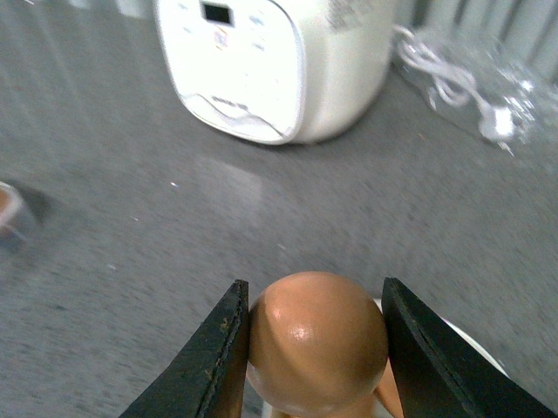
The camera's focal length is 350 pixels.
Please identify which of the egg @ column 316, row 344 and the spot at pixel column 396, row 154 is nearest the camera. The egg @ column 316, row 344.
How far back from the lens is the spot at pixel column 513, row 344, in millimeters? 219 millimeters.
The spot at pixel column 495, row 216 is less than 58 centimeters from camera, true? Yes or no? Yes.
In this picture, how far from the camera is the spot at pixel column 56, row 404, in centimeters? 20.5 centimeters.
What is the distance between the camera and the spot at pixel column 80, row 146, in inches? 15.0 inches.
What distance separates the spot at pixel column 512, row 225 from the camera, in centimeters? 28.5 centimeters.
